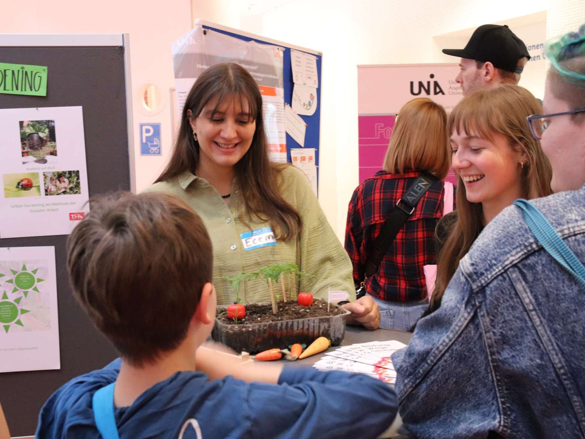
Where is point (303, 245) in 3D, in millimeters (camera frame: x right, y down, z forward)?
(41, 95, 2031)

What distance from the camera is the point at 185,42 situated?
2.69 metres

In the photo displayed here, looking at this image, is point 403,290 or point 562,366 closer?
point 562,366

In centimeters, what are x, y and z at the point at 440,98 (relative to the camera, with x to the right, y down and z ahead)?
(115, -94, 432)

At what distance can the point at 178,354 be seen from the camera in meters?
0.93

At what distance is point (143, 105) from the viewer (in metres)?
4.98

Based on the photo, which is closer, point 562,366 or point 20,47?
point 562,366

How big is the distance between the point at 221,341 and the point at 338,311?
319 mm

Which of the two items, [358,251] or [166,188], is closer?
[166,188]

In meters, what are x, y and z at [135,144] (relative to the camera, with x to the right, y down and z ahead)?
(-1.47, -0.70, 5.18)

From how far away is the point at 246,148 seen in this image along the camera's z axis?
2046 millimetres

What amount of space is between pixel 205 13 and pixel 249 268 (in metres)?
3.91

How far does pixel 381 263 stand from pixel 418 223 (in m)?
0.27

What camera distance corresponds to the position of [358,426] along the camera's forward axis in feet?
2.99

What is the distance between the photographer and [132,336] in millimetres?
879

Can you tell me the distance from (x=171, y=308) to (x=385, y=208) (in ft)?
6.04

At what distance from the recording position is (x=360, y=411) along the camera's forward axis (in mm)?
920

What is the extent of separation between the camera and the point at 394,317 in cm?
260

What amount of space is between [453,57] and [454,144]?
15.7 ft

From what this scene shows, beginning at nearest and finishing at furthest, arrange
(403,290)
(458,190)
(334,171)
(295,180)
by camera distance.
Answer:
(458,190) → (295,180) → (403,290) → (334,171)

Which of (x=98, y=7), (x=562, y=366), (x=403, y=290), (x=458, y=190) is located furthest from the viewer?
(x=98, y=7)

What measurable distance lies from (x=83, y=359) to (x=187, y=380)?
1.79 m

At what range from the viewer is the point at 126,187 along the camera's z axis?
2430 mm
